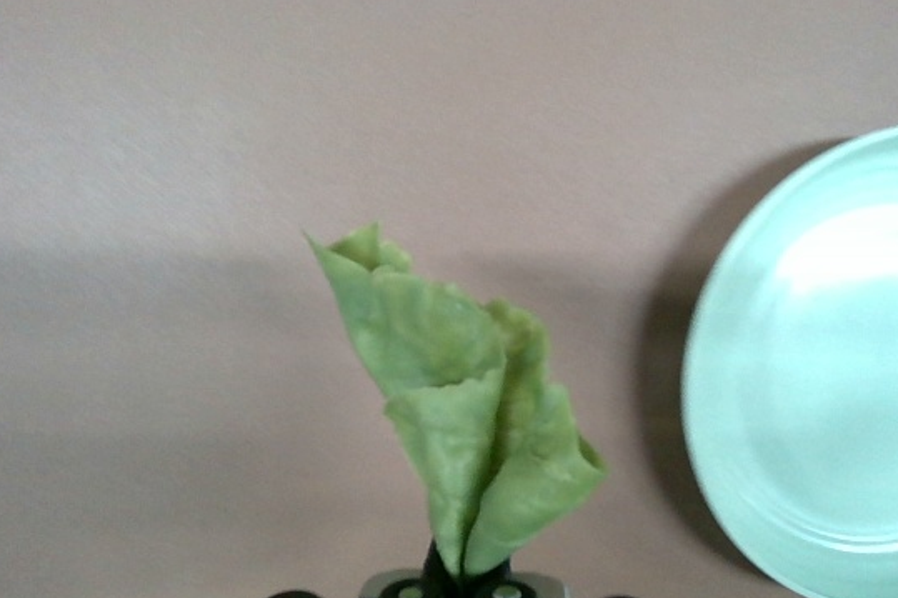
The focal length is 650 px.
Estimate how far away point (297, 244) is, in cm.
24.8
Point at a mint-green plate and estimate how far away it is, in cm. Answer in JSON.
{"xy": [760, 533], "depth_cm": 26.0}
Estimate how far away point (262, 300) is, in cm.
24.9
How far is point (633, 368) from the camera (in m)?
0.27
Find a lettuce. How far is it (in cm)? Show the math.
Pixel: (463, 417)
Edges: (383, 409), (546, 342)
Size in the image = √((546 − 383)² + (409 − 342)²) = 176 px
Physical size ≈ 3.5 cm
Distance = focal length × physical size / size in the image = 650 × 3.5 / 176 = 12.9 cm
